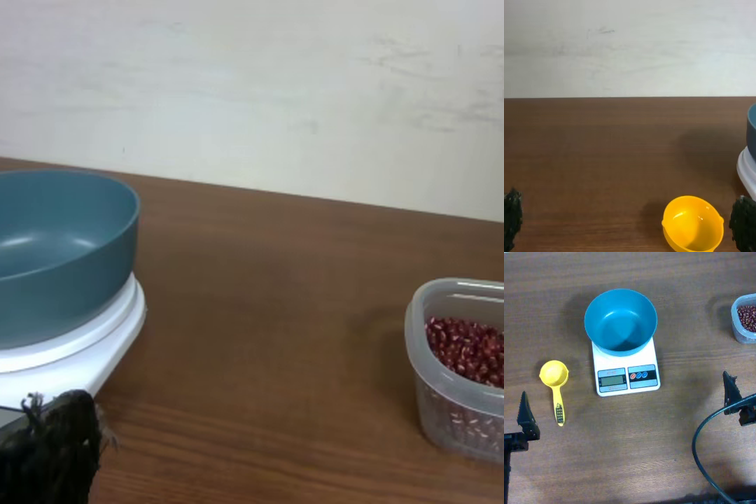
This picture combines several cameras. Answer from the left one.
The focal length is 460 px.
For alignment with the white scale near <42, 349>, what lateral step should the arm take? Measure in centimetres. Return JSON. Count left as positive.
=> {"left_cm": 17.7}
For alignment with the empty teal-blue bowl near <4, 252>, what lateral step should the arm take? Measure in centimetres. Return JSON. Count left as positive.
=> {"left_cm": 25.5}
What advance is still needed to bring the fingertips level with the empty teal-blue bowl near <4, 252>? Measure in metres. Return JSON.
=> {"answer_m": 0.256}
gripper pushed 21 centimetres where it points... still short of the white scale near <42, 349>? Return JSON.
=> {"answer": false}
